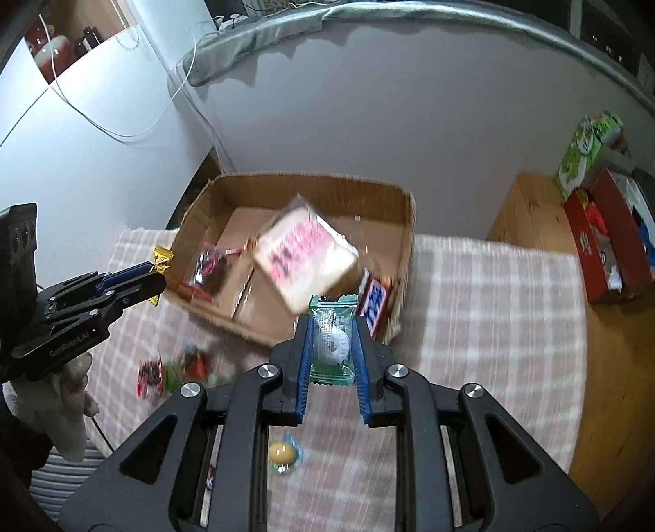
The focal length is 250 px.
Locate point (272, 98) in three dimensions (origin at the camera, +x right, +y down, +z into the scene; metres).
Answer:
(-0.147, -0.417, 0.551)

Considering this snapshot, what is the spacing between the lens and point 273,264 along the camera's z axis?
0.249 metres

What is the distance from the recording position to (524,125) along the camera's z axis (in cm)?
42.9

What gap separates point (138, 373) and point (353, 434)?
1.007ft

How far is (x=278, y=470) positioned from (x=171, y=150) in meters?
0.745

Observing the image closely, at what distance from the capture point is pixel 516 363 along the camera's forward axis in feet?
0.601

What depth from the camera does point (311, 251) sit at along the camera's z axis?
0.784 feet

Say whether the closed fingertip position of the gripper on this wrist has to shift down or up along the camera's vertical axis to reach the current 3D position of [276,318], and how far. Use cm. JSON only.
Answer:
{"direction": "down", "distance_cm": 2.7}

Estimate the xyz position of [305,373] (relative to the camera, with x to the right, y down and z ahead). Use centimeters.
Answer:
(-0.8, 4.0, 8.1)

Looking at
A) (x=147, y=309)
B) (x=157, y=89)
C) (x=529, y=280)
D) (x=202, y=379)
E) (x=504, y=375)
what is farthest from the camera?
(x=157, y=89)

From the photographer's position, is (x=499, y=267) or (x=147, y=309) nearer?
(x=499, y=267)

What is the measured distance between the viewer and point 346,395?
21.2 cm

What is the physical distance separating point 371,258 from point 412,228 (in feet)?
0.234

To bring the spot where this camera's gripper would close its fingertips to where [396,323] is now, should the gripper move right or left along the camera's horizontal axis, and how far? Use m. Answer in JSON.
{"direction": "right", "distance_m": 0.047}

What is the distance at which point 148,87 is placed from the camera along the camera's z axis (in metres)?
0.412

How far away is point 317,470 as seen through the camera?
0.584ft

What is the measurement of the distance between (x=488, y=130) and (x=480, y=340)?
0.564 metres

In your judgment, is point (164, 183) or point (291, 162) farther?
point (291, 162)

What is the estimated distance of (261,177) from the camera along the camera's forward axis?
286mm

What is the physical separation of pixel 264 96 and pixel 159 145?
31.1 cm

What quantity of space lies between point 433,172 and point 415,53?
0.370 m

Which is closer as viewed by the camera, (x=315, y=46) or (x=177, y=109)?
(x=315, y=46)

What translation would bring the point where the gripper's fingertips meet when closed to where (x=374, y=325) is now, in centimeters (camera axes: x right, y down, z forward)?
(3.8, 2.1, 8.1)

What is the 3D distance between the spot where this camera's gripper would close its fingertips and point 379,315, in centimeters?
9.4

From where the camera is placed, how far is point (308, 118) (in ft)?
1.954

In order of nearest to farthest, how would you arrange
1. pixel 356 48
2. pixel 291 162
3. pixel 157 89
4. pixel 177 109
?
pixel 356 48 < pixel 157 89 < pixel 177 109 < pixel 291 162

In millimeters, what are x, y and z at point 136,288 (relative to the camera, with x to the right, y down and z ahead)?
(-140, 22, 144)
